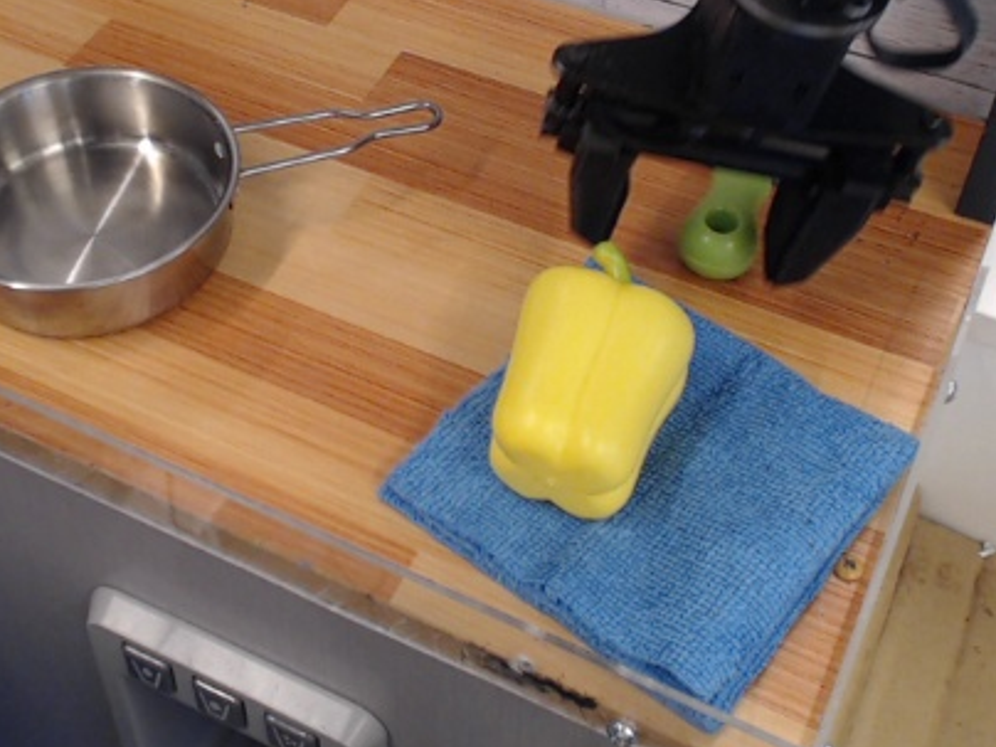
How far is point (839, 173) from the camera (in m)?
0.40
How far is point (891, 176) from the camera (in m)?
0.40
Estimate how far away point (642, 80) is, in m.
0.39
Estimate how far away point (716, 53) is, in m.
0.37
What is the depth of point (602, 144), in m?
0.39
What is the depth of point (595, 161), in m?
0.40
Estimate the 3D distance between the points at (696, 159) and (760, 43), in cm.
5.3
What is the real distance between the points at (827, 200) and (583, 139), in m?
0.07
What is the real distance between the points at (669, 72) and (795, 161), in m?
0.04
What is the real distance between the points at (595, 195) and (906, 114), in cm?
8.3
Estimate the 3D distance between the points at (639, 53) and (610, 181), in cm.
3.6
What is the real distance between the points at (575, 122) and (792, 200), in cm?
7.3
